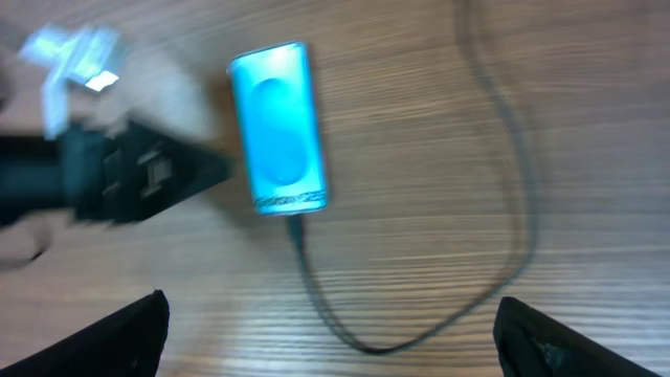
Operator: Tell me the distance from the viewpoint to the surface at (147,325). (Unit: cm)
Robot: 8.4
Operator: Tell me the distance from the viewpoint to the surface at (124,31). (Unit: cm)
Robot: 33.7
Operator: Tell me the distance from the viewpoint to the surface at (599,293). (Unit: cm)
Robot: 26.4
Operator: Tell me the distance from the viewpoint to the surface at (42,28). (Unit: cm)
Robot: 36.1
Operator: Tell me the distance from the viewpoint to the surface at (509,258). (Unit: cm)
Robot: 27.7
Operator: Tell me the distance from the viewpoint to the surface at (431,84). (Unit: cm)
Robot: 27.3
